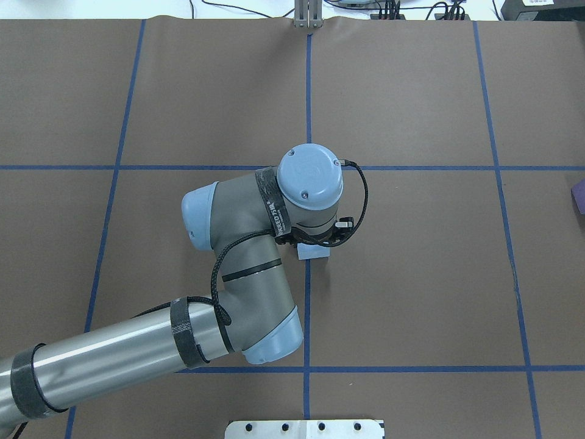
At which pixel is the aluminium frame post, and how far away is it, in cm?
(308, 14), 99.1 cm
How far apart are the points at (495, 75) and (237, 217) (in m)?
0.78
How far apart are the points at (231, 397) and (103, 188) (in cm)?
49.4
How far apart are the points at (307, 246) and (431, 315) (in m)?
0.27
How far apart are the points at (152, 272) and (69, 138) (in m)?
0.37
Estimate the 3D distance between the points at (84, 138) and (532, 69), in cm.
102.2
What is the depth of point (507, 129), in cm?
93.6
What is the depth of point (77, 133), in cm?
92.8
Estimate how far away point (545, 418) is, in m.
0.73
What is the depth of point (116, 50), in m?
1.00
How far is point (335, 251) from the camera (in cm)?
83.0
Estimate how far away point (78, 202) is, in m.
0.86
